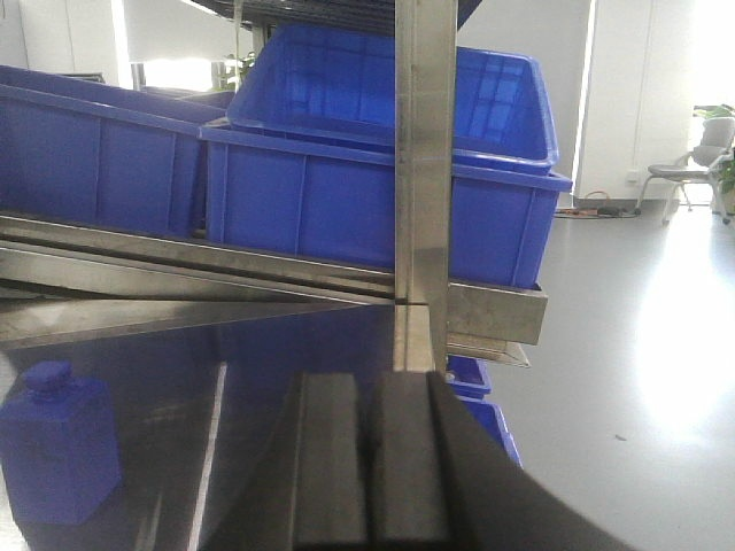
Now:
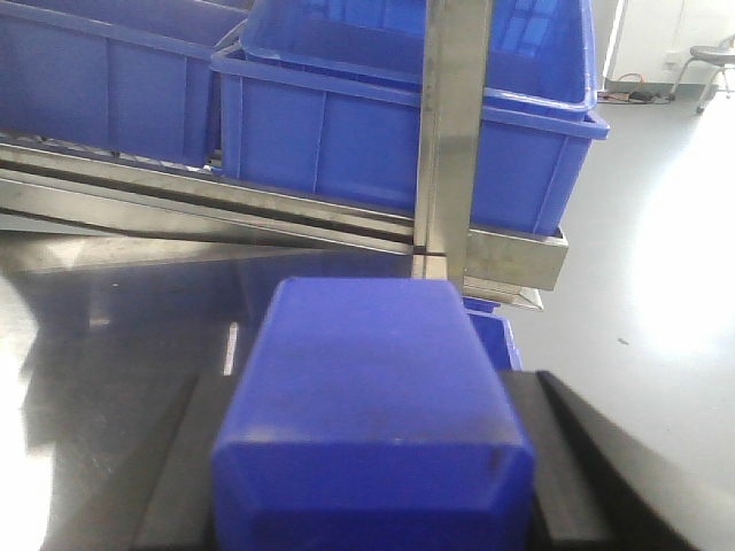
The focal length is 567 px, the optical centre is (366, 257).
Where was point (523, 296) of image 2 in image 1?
[508, 354]
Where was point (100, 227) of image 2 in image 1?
[81, 292]
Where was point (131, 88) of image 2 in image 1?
[121, 164]
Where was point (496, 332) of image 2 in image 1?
[488, 417]
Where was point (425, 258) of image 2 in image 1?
[407, 308]
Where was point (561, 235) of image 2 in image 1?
[539, 289]
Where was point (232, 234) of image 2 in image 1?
[213, 293]
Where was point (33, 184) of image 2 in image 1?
[17, 249]
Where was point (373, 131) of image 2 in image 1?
[352, 192]
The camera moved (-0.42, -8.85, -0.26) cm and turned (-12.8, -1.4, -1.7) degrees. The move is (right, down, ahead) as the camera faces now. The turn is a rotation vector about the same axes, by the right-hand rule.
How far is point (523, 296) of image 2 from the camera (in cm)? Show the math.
Match in image 1: (508, 354)
Lens distortion: small
Without the rotation = (508, 354) rotated by (12.8, 1.4, 1.7) degrees = (520, 231)
Shift in y = 231 − 296 = -65 px
Pixels from centre = 231 − 257 = -26 px
Depth = (focal length × move down − pixels from centre × move ahead) ÷ shift = (567 × (-8.85) − (-26) × (-0.26)) ÷ (-65) = (-5017.95 − 6.76) ÷ (-65) = -5024.71 ÷ (-65) = 77.3 cm
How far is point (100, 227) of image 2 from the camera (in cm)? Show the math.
Match in image 1: (81, 292)
Lens distortion: small
Without the rotation = (81, 292) rotated by (12.8, 1.4, 1.7) degrees = (96, 156)
Shift in y = 156 − 227 = -71 px
Pixels from centre = 156 − 257 = -101 px
Depth = (focal length × move down − pixels from centre × move ahead) ÷ shift = (567 × (-8.85) − (-101) × (-0.26)) ÷ (-71) = (-5017.95 − 26.26) ÷ (-71) = -5044.21 ÷ (-71) = 71.0 cm
